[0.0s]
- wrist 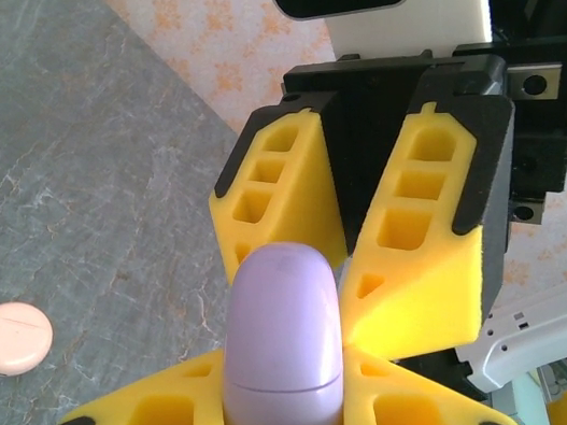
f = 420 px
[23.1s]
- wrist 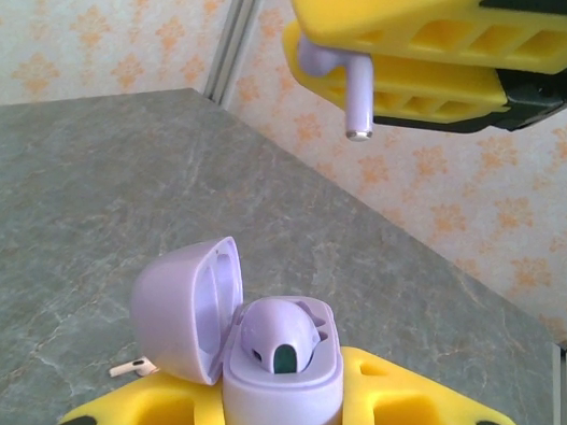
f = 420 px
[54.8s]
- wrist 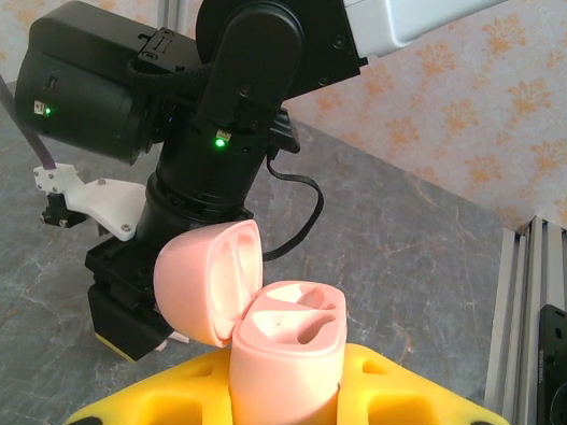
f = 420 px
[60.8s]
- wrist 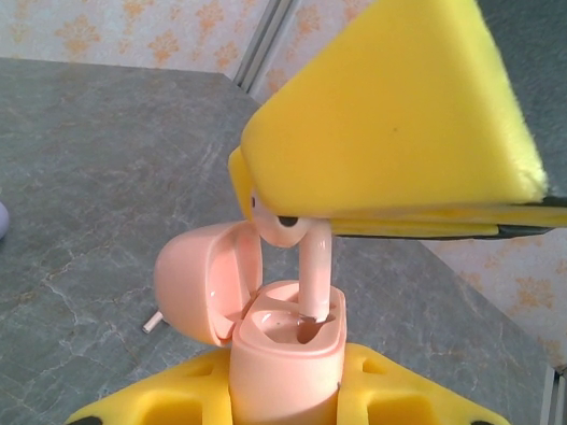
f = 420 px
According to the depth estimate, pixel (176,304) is 0.073 m from the camera.
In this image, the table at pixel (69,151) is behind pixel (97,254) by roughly 0.079 m.
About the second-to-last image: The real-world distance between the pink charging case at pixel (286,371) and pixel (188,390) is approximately 0.017 m.
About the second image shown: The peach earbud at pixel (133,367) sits 0.298 m from the camera.
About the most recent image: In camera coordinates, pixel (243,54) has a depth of 0.812 m.
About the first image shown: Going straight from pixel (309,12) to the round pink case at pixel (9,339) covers 0.278 m.
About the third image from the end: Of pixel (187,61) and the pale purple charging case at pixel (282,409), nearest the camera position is the pale purple charging case at pixel (282,409).
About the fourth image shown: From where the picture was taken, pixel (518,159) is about 0.051 m away.
